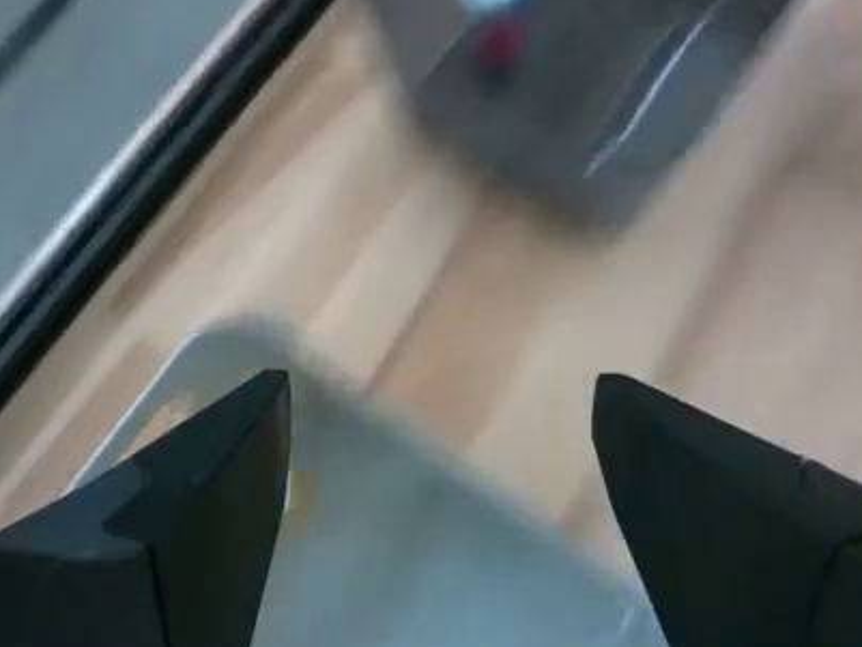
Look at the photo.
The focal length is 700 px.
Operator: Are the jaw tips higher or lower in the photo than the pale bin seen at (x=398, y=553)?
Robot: Higher
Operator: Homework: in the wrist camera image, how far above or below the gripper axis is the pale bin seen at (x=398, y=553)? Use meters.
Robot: Down: 0.142 m
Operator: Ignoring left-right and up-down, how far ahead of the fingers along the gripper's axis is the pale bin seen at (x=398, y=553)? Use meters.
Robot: 0.127 m
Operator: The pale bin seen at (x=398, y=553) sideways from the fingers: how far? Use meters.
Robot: Left: 0.004 m
